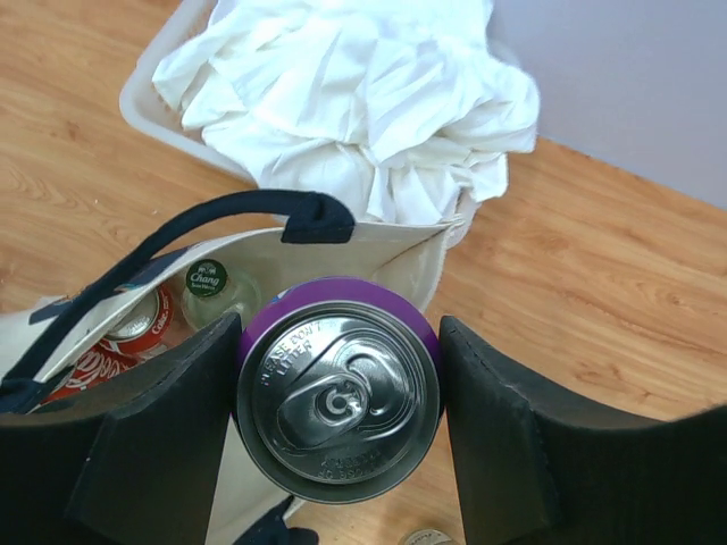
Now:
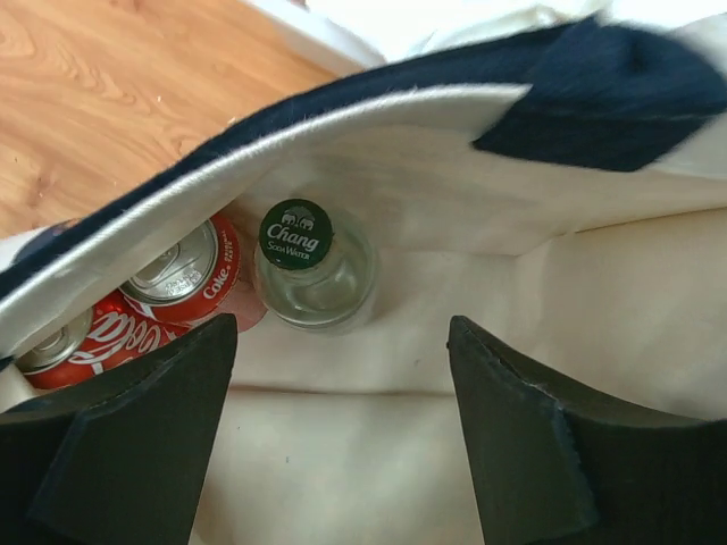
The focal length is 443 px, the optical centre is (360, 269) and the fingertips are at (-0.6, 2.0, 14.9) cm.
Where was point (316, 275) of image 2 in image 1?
[220, 302]
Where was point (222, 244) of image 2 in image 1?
[161, 298]
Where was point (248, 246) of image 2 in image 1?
[177, 298]
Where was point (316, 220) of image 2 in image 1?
[216, 268]
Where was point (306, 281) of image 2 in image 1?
[216, 308]
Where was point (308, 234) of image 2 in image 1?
[213, 276]
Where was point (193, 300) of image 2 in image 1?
[145, 336]
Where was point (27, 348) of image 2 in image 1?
[50, 377]
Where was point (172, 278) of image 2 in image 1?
[130, 323]
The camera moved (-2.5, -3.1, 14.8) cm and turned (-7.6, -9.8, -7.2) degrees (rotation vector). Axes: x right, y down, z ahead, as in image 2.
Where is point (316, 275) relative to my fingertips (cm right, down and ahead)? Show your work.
Match in image 1: (220, 302)
Lens distortion: small
Without the rotation = (220, 302) rotated by (7.6, 9.8, 7.2) degrees = (300, 231)
Disparity in y = 231 - 275 = -44 px
Pixels from centre = 231 - 269 = -38 px
Depth = (focal length × move down - pixels from centre × move ahead) / disparity = (443 × (-3.1) - (-38) × 14.8) / (-44) = (-1373.3 - (-562.4)) / (-44) = -810.9 / (-44) = 18.4 cm
Right of the camera = (x - centre x) × depth / focal length = (316 - 360) × 18.4 / 443 = -1.8 cm
Down from the camera = (y - centre y) × depth / focal length = (275 - 269) × 18.4 / 443 = 0.2 cm
Offset = (right, down, depth) - fingertips = (-1.8, 0.2, 18.4) - (-0.6, 2.0, 14.9) = (-1.2, -1.8, 3.5) cm
Would the fingertips close on that exact spot? no
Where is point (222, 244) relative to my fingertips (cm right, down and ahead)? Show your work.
Match in image 1: (161, 298)
Lens distortion: small
Without the rotation = (161, 298) rotated by (7.6, 9.8, 7.2) degrees = (247, 220)
Disparity in x = 247 - 222 = 25 px
Pixels from centre = 247 - 360 = -113 px
Depth = (focal length × move right - pixels from centre × move ahead) / disparity = (443 × (-2.5) - (-113) × 14.8) / 25 = (-1107.5 - (-1672.4)) / 25 = 564.9 / 25 = 22.6 cm
Right of the camera = (x - centre x) × depth / focal length = (222 - 360) × 22.6 / 443 = -7.0 cm
Down from the camera = (y - centre y) × depth / focal length = (244 - 269) × 22.6 / 443 = -1.3 cm
Offset = (right, down, depth) - fingertips = (-7.0, -1.3, 22.6) - (-0.6, 2.0, 14.9) = (-6.4, -3.3, 7.7) cm
Would the fingertips close on that exact spot? no
